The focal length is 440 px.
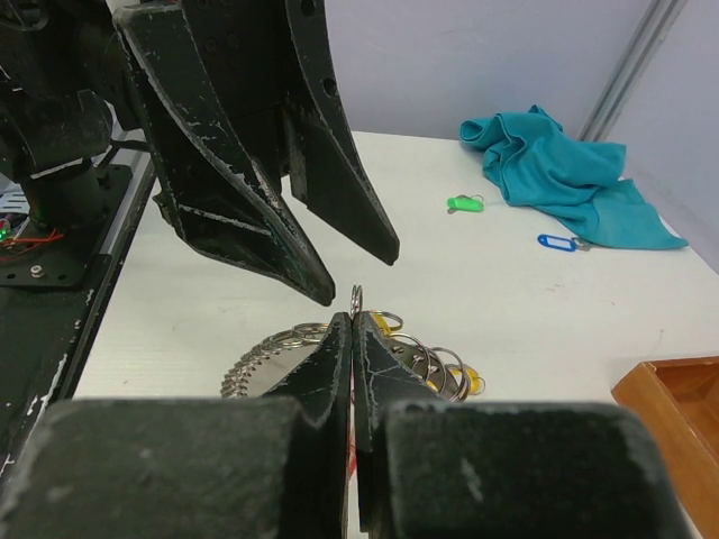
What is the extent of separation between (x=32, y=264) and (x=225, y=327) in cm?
18.5

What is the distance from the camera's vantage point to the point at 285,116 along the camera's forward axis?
0.203 meters

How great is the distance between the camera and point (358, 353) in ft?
0.345

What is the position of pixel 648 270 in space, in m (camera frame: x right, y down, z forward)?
(0.355, -0.001, 0.533)

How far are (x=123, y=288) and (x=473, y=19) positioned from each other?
0.596 metres

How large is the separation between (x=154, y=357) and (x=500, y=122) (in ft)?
1.710

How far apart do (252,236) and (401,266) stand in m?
0.300

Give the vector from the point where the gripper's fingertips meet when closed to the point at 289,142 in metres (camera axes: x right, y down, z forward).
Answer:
(-0.032, -0.079, 0.061)

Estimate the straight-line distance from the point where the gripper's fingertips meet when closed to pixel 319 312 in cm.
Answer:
26.3

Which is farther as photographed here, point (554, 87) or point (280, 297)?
point (554, 87)

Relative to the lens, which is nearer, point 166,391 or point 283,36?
point 283,36

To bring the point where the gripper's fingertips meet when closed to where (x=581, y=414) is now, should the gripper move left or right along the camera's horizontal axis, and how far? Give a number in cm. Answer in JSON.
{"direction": "right", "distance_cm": 1.9}

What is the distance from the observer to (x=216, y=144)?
15.8cm

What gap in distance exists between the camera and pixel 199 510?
29 millimetres

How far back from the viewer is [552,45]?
0.680m

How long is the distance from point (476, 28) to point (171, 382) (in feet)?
2.077

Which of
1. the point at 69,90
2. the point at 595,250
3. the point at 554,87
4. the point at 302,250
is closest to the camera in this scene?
the point at 302,250

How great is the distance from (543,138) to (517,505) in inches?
25.69

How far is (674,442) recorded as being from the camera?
1.078ft

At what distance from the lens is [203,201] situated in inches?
7.48

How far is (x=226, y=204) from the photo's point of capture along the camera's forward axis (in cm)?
18.7

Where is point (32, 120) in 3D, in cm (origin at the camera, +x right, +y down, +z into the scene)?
(-24.8, -11.4, 32.8)

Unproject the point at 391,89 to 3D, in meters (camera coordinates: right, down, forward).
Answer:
(0.052, -0.290, 0.697)

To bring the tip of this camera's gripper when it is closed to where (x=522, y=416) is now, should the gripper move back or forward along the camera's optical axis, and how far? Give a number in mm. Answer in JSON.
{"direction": "back", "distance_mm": 117}

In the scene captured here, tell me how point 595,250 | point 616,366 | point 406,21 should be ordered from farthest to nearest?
1. point 406,21
2. point 595,250
3. point 616,366

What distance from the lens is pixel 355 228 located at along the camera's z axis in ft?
0.666

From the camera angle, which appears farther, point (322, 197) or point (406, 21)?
point (406, 21)
